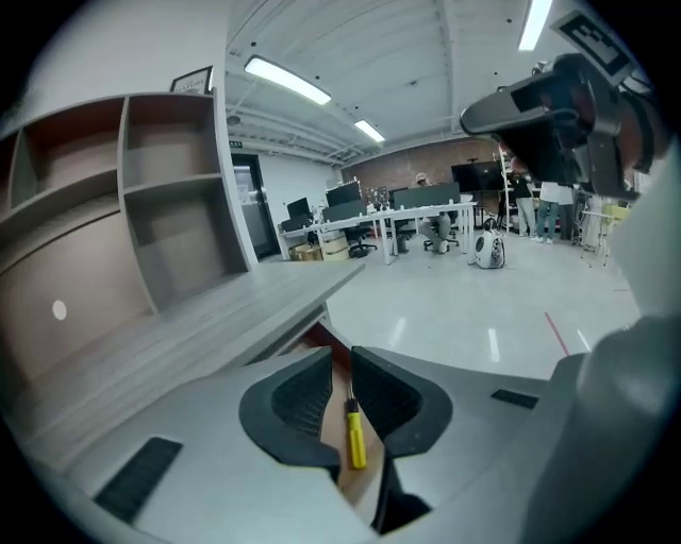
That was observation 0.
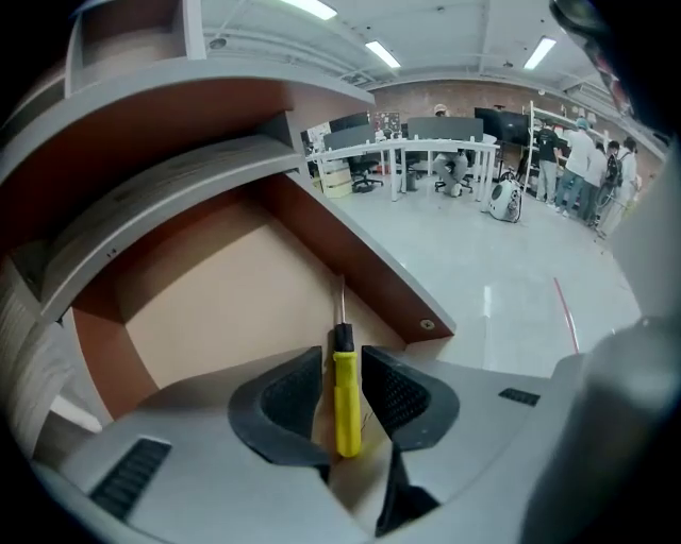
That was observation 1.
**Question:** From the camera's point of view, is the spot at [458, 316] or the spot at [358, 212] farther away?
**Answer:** The spot at [358, 212]

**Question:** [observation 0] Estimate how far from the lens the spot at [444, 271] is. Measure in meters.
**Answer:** 1.81 meters

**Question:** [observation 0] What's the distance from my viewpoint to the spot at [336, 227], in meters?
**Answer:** 2.75 meters

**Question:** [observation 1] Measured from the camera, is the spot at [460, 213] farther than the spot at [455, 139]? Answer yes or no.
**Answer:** Yes

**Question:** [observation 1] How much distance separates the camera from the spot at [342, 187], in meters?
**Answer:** 2.75 meters

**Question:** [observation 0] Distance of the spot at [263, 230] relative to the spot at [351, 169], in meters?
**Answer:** 3.65 meters

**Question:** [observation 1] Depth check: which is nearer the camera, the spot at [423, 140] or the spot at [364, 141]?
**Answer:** The spot at [423, 140]

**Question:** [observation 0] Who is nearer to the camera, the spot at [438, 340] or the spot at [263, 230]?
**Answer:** The spot at [438, 340]

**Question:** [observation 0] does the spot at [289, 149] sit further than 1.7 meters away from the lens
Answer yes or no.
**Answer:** Yes

